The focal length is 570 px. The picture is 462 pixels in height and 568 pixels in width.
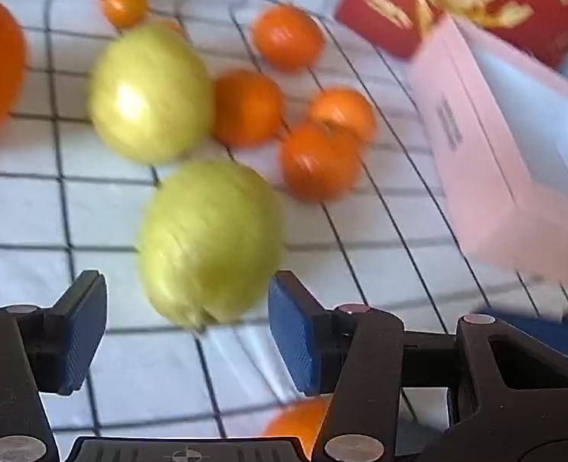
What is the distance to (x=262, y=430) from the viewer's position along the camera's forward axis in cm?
22.1

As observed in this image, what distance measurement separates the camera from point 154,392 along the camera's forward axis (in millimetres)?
210

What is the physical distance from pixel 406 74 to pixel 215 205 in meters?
0.332

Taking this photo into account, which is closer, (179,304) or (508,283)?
(179,304)

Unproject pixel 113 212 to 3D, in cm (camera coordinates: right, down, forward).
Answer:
(-7.7, -0.8, 25.2)

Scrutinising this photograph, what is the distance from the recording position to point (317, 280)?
11.24 inches

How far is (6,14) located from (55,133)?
0.067 m

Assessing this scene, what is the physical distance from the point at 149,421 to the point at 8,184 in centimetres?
12.1

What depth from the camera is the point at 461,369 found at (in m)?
0.090

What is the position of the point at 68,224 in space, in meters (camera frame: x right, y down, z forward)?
(-0.092, -0.001, 0.236)

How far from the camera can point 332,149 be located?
0.299 meters

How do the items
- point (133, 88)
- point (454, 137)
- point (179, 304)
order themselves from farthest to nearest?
1. point (454, 137)
2. point (133, 88)
3. point (179, 304)

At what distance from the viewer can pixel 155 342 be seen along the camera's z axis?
22.3cm

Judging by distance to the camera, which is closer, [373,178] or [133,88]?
[133,88]

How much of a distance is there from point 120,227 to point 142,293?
3.4cm

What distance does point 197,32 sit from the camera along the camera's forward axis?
37.6 centimetres

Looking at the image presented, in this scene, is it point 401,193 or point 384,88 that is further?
point 384,88

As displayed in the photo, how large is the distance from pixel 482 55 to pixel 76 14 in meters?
0.333

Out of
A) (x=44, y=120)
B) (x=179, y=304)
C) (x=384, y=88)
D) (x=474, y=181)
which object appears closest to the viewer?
(x=179, y=304)

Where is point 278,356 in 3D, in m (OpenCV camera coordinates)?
(-0.001, 0.055, 0.247)

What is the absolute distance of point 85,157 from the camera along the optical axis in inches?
10.36

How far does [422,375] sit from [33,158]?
21.2 centimetres

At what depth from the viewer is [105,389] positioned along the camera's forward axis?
0.201m
